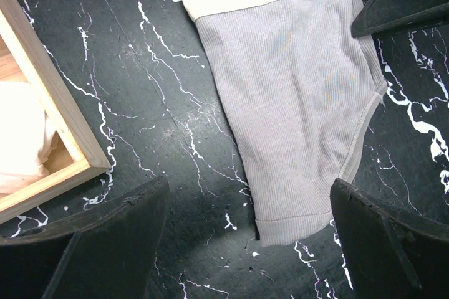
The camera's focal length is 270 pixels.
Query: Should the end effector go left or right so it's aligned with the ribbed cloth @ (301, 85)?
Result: right
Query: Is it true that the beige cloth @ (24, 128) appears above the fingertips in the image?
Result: yes
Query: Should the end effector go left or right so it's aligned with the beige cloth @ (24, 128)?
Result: left
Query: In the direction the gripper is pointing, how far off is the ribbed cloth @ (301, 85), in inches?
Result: 4.9 inches
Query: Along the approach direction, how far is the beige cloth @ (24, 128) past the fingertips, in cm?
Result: 3.3 centimeters
